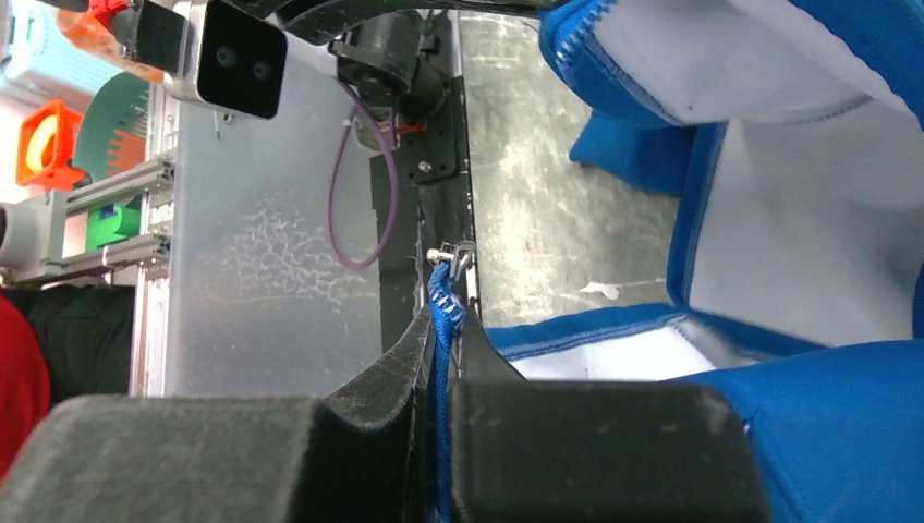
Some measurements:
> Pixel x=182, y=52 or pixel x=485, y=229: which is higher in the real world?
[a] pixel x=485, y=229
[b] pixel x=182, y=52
b
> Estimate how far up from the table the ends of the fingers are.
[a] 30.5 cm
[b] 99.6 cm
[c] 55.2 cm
a
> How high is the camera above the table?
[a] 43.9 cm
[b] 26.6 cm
a
